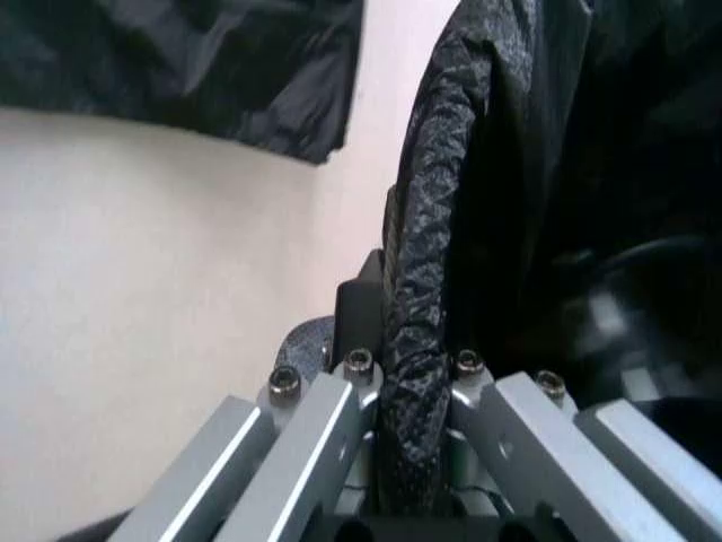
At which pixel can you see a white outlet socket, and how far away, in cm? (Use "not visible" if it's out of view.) not visible
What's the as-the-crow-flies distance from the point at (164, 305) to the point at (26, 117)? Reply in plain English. It comes to 16.1 cm.
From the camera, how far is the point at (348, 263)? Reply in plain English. 49.5 cm, roughly.
